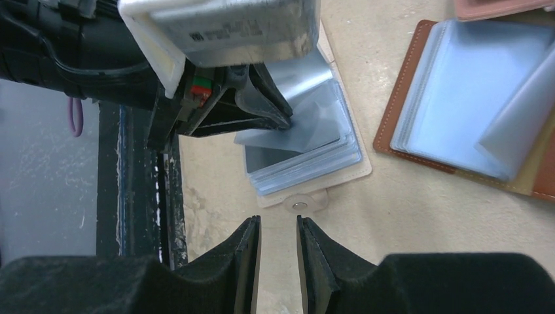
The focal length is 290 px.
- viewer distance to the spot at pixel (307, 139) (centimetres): 22.7
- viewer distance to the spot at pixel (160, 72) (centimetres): 9.7
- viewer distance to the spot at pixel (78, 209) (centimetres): 38.7
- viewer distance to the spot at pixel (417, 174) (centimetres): 20.3
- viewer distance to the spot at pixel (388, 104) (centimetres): 21.4
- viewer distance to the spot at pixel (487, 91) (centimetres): 17.3
